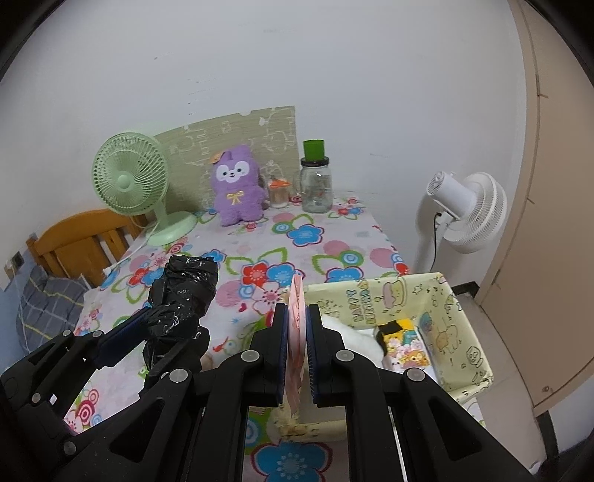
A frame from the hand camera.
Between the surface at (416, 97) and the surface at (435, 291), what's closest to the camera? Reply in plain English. The surface at (435, 291) is closer to the camera.
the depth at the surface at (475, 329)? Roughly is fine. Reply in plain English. I'd estimate 96 cm.
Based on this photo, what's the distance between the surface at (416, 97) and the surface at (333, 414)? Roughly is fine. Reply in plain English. Looks like 83 cm.
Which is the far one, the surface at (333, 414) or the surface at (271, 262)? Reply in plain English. The surface at (271, 262) is the farther one.
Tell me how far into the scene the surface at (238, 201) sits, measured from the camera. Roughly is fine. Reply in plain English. Depth: 56 cm.
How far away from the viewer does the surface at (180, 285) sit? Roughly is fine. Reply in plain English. Its depth is about 13 cm.
